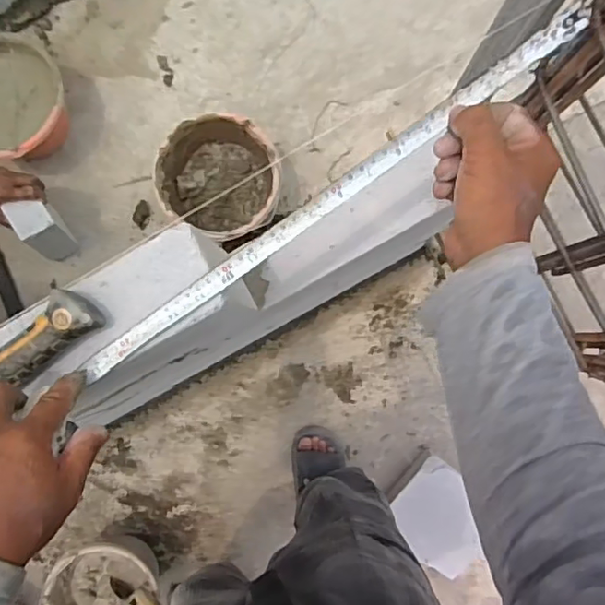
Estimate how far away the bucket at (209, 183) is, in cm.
117.5
